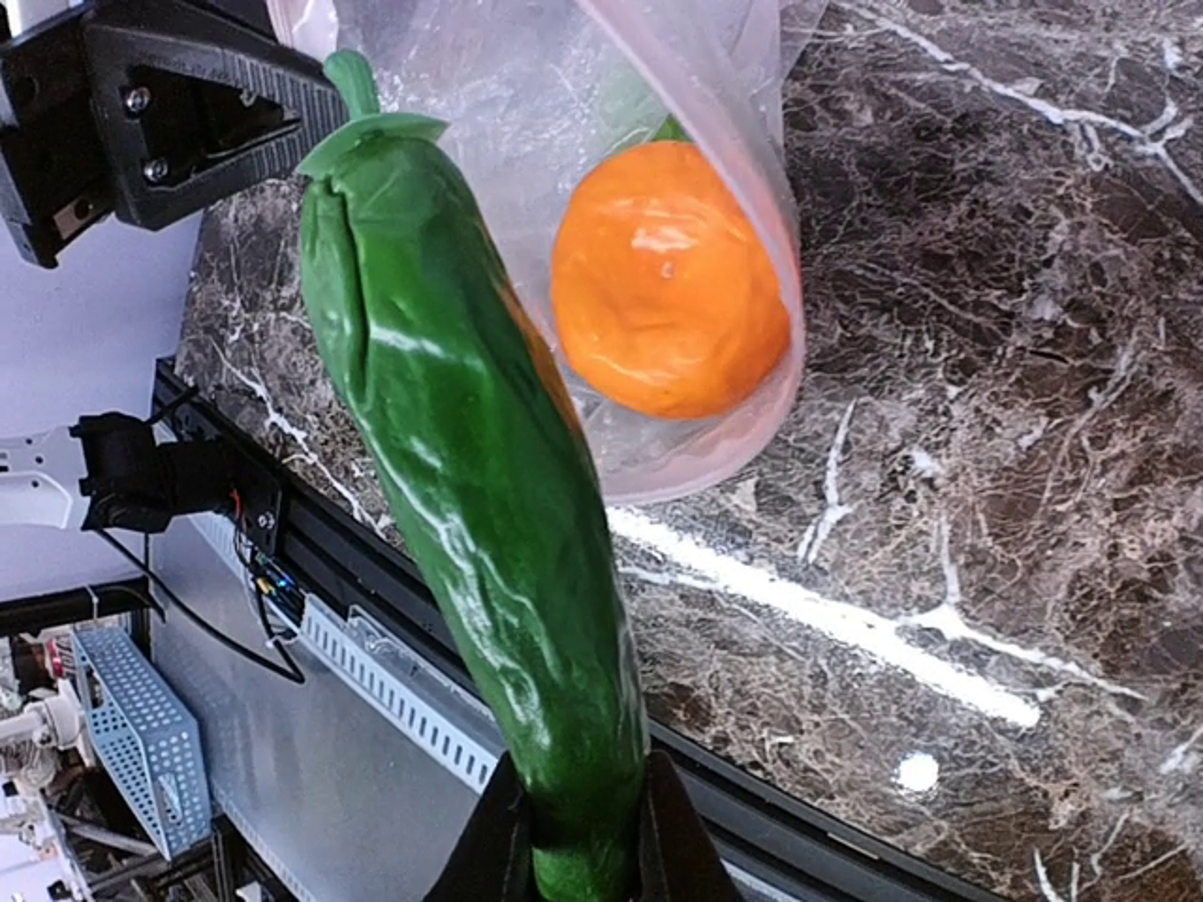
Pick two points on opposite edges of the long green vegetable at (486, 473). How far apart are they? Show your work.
Physical size: about 2.4 cm
Endpoints: (394, 512), (581, 435)
Size in pixels = sqrt((581 - 394)^2 + (512 - 435)^2) = 202 px
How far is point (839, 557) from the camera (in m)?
0.255
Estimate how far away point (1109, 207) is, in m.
0.183
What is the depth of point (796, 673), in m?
0.268
